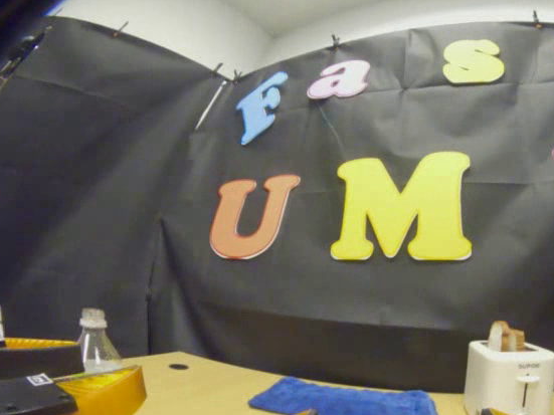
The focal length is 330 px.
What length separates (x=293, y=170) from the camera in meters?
1.03

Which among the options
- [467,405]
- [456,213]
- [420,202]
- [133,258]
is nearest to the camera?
[467,405]

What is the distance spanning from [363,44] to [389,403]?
1.39 m

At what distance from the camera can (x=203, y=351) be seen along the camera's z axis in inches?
38.19

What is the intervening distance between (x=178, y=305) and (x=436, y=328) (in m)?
0.88

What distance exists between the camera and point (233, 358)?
2.906ft

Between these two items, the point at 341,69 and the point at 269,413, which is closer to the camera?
the point at 269,413

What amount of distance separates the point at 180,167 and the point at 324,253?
836 millimetres

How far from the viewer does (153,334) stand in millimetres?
1065

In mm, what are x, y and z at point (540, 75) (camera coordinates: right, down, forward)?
(697, -520, 653)

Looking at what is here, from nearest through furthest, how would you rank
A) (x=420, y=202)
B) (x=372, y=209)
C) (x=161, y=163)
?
(x=420, y=202)
(x=372, y=209)
(x=161, y=163)

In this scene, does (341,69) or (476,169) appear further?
(341,69)

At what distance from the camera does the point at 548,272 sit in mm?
469

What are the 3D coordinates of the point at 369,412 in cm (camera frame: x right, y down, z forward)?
(13.6, 41.8, 45.2)

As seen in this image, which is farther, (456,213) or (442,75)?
(442,75)

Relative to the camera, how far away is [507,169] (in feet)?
2.02

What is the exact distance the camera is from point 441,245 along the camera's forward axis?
0.66 metres

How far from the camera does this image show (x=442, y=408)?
0.45 meters

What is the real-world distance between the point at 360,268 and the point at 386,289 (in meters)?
0.09

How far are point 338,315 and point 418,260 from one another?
0.25 m

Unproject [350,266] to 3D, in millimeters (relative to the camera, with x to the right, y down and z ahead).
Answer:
(183, 169, 775)

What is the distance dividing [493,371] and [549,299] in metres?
0.28

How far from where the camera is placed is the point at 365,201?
82.5 centimetres
